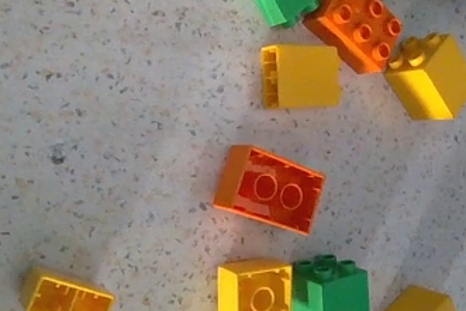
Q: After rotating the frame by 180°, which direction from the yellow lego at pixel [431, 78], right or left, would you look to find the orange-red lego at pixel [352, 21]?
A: Right
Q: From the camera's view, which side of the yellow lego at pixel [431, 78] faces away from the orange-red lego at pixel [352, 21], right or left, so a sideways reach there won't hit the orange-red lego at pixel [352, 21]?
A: Right
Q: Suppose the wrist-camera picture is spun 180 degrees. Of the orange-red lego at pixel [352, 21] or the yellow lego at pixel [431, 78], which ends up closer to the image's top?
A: The yellow lego
